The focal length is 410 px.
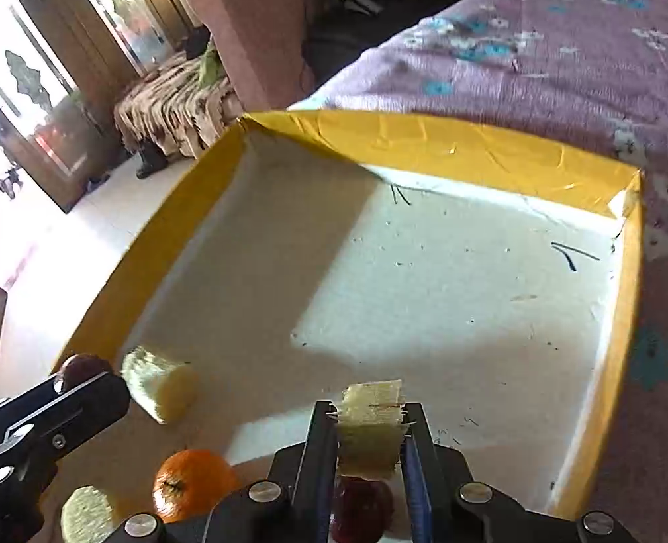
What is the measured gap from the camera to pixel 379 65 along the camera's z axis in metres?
0.317

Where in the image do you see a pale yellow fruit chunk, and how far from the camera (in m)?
(371, 421), 0.103 m

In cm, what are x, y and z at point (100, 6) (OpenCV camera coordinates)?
(-170.4, -194.6, 210.7)

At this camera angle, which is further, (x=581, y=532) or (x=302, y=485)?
(x=302, y=485)

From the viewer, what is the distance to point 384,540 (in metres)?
0.122

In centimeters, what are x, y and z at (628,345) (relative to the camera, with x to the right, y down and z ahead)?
(8.7, 2.0, 9.6)

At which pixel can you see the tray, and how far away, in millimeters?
[435,143], 191 millimeters

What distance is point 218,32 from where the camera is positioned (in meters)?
1.075

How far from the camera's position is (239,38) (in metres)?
1.046

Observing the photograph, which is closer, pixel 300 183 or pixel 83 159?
pixel 300 183

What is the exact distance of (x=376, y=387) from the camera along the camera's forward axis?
0.372ft

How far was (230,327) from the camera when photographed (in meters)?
0.201

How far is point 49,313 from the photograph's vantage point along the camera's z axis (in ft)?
5.944

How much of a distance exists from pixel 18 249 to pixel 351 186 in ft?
11.145

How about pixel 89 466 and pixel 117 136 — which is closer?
pixel 89 466

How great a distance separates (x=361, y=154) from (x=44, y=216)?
3.440m

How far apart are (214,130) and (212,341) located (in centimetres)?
154.6

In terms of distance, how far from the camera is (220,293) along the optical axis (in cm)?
21.6

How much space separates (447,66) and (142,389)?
0.308 metres
